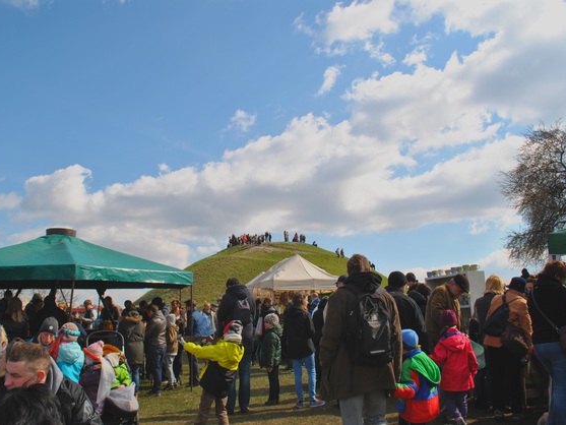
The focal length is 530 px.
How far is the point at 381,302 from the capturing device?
4.62 metres

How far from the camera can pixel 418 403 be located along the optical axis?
529 centimetres

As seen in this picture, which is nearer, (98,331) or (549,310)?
(549,310)

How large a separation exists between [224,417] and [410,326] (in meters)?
2.50

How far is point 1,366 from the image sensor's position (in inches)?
164

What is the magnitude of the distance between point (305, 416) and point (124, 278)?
4.16m

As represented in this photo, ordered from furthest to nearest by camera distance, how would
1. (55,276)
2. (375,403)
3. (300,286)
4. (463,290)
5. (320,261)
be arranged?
(320,261), (300,286), (55,276), (463,290), (375,403)

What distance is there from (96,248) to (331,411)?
18.6 ft

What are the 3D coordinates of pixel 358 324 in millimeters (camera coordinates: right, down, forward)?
(629, 942, 4445)

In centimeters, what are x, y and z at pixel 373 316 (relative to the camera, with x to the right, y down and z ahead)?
(77, 89, 451)

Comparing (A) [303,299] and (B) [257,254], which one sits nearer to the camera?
(A) [303,299]

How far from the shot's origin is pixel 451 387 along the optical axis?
21.0 feet

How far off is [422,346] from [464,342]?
53 cm

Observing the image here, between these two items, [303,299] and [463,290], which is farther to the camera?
[303,299]

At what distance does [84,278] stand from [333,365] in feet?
19.5

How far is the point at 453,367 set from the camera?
6.41 metres

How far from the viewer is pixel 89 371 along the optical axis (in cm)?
547

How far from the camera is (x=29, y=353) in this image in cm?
336

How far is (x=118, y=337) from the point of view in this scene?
8991mm

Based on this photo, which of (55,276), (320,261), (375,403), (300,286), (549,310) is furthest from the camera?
(320,261)

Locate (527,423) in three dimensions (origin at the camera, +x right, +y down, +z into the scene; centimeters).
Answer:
(320, 276, 697)

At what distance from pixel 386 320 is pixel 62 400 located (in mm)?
2614

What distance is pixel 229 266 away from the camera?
212ft
